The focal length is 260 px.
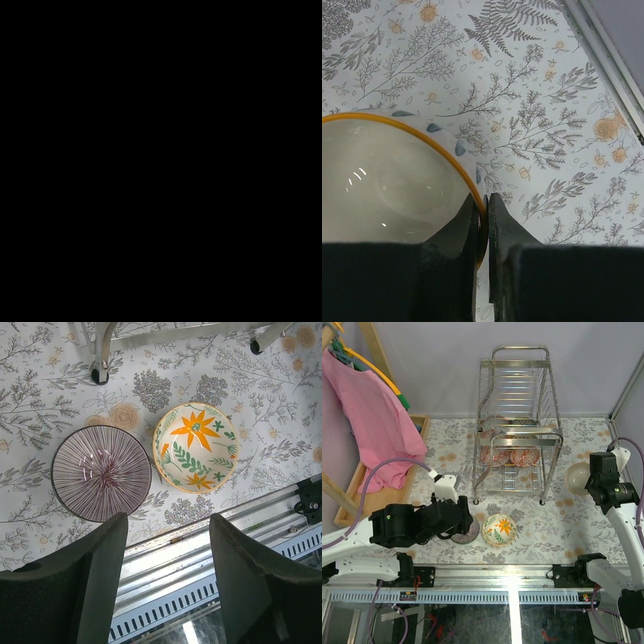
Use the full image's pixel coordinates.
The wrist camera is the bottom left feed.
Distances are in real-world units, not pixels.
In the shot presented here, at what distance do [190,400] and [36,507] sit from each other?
0.886ft

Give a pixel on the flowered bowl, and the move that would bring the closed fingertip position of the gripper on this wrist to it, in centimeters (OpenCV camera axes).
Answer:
(195, 455), offset (4.9, -6.2, 24.6)

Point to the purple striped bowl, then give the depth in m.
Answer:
(100, 483), 0.350 m

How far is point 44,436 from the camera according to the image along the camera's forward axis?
357 mm

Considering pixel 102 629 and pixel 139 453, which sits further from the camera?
pixel 139 453

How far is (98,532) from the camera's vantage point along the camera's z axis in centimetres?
11.1

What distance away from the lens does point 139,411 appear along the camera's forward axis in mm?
385

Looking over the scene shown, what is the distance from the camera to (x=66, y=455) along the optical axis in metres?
0.313

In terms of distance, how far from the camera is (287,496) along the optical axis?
447mm

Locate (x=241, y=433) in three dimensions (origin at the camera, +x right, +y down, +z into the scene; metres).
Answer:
(0.132, -0.081, 0.424)

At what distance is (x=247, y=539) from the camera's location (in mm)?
102

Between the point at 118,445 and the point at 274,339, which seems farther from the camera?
the point at 274,339

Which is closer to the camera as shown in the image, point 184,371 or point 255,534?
point 184,371

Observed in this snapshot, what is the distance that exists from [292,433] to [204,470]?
189mm

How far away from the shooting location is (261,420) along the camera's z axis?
433 mm

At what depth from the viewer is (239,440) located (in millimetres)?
423

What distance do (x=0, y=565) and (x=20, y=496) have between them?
93mm

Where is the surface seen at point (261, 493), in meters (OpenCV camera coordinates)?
(0.170, 0.018, 0.434)

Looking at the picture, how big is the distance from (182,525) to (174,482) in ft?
0.291
